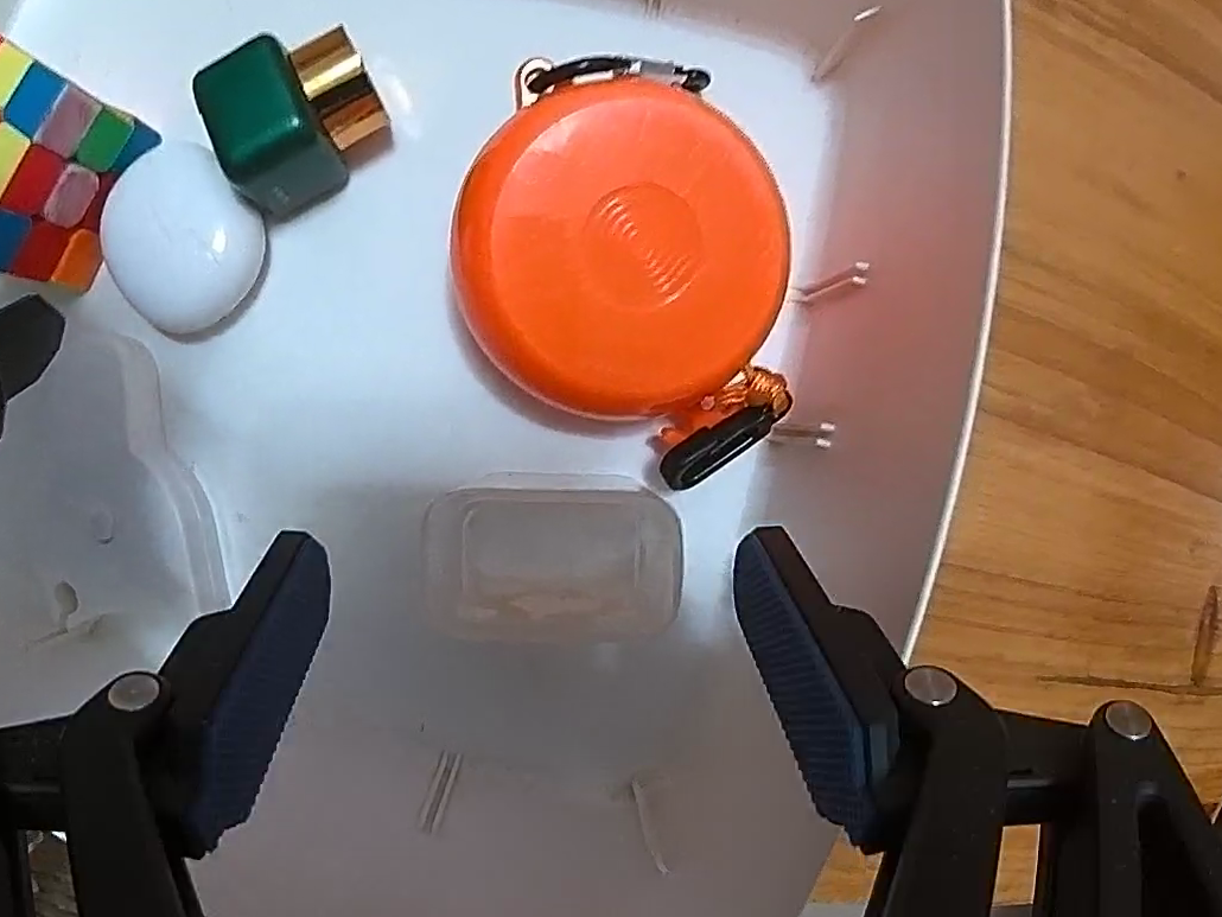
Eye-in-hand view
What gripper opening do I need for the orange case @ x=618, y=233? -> About 2.8 inches
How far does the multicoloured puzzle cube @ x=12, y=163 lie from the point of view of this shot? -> About 5.7 inches
